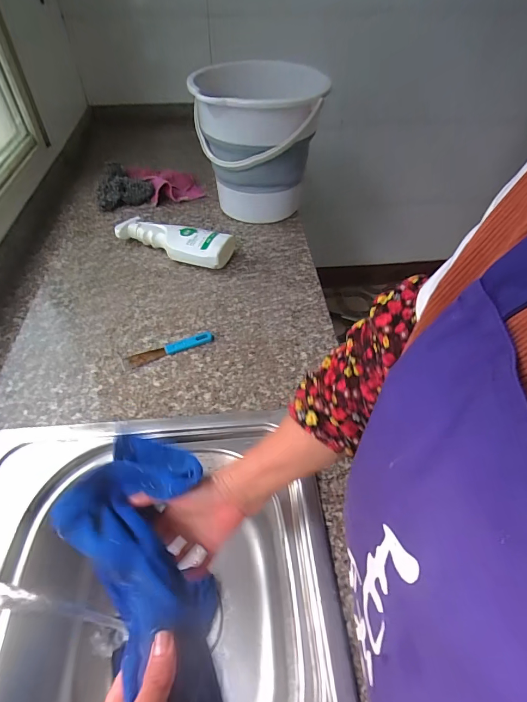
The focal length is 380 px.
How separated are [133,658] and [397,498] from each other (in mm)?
250

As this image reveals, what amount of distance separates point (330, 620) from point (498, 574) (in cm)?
27.4

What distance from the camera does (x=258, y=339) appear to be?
58.2 centimetres

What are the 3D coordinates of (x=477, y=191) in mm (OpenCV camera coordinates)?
(816, -608, 1438)

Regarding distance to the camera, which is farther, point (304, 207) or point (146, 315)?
point (304, 207)

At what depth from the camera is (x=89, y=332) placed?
57.8 centimetres

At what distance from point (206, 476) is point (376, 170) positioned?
1.159m

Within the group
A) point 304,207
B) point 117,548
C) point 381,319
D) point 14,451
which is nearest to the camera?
point 381,319

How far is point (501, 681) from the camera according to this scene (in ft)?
0.419

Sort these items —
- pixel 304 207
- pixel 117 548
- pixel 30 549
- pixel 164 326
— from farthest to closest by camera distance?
pixel 304 207 → pixel 164 326 → pixel 30 549 → pixel 117 548

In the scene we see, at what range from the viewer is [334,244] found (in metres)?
1.505

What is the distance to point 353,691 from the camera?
31.6 centimetres

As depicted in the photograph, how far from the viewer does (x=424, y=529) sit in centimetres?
17.1

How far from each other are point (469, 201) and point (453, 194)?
0.098 metres

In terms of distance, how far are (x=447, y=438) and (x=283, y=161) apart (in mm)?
597

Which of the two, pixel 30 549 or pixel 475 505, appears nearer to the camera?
pixel 475 505

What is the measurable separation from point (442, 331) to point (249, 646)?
18.21 inches

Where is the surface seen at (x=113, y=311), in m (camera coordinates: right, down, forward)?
(-0.243, -0.065, 0.609)

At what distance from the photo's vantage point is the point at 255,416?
0.490 m

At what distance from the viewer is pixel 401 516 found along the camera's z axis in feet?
0.621

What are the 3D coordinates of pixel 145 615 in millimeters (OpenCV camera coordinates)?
(-97, 217, 310)

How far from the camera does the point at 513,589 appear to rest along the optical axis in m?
0.130

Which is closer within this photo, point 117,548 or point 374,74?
point 117,548
